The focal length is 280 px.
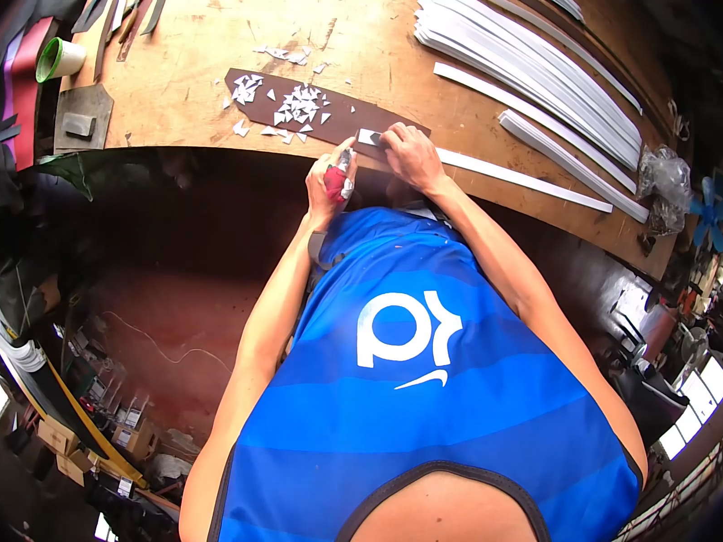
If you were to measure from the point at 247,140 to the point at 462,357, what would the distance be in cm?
51.2

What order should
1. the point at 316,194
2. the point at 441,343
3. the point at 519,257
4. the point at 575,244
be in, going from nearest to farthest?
the point at 441,343 → the point at 519,257 → the point at 316,194 → the point at 575,244

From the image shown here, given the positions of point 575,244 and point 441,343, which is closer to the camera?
point 441,343

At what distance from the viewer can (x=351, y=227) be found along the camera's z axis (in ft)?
1.557

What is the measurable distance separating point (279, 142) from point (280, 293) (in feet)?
0.966

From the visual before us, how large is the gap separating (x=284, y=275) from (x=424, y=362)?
0.248 metres

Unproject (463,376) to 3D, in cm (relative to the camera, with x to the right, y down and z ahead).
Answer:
(8.6, 8.8, 21.1)

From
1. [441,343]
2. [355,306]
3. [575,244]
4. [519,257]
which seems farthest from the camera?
[575,244]

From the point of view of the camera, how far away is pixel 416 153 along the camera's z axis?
1.340 ft

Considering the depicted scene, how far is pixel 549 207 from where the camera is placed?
22.05 inches

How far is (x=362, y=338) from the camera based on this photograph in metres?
0.255

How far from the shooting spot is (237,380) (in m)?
0.291

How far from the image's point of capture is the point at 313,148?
491 mm

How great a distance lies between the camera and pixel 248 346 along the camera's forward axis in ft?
1.116

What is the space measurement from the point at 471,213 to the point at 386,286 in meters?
0.197

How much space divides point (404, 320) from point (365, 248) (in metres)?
0.129

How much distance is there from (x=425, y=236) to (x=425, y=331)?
0.526 ft

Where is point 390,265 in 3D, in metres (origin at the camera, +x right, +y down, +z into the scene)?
(0.034, -0.007, 0.324)

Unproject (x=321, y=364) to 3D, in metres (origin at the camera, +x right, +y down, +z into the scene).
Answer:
(-0.035, 0.083, 0.237)

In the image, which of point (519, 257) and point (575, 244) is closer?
point (519, 257)

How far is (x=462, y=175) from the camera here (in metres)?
0.524

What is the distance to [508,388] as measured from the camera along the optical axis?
0.596ft

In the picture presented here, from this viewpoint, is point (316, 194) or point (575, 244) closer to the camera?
point (316, 194)
